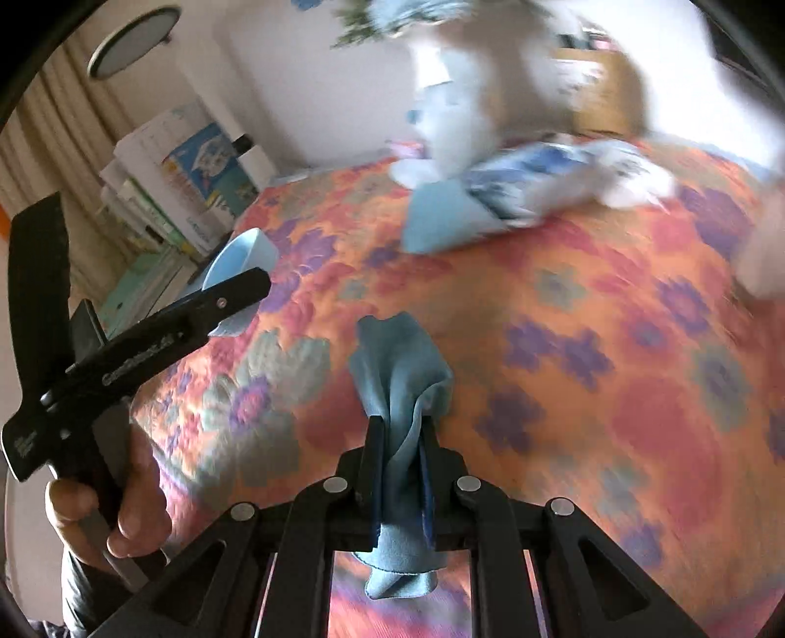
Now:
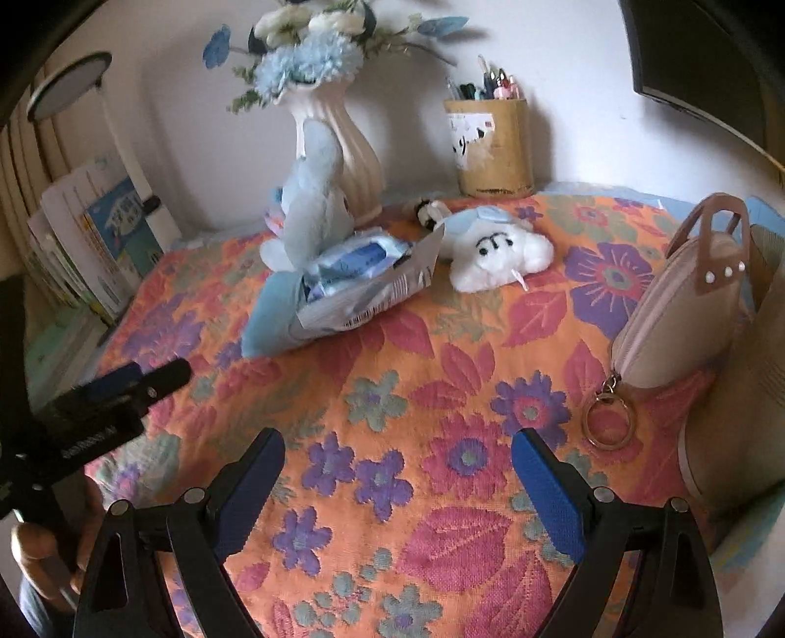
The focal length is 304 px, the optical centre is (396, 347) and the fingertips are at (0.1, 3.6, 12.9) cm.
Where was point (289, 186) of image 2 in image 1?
[429, 108]
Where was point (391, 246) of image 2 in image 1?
[570, 152]
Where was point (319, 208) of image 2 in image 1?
[473, 122]
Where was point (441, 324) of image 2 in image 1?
[598, 231]
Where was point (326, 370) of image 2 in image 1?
[501, 264]
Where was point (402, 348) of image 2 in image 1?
[571, 247]
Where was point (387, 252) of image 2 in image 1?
[568, 156]
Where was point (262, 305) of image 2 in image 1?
[425, 205]
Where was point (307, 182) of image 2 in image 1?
[455, 102]
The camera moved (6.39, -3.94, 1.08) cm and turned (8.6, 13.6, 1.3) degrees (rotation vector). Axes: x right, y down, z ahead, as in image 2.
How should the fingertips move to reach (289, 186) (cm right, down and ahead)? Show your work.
Match in image 1: (429, 108)
Lens distortion: too large to triangulate
Depth ≈ 22.8 cm
Right of the camera ≈ -9.4 cm
Down from the camera ≈ -14.2 cm
From the fingertips = (right, down, depth) − fingertips = (-9.4, -14.2, 22.8) − (0.1, 3.6, 12.9) = (-9.5, -17.8, 9.9) cm
Would the fingertips close on that exact spot? no
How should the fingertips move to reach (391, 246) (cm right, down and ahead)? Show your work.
Match in image 1: (570, 152)
Lens distortion: too large to triangulate
Depth ≈ 14.3 cm
Right of the camera ≈ -0.2 cm
Down from the camera ≈ -5.0 cm
From the fingertips = (right, down, depth) − fingertips = (-0.2, -5.0, 14.3) − (0.1, 3.6, 12.9) = (-0.3, -8.6, 1.4) cm
Would the fingertips close on that exact spot? no
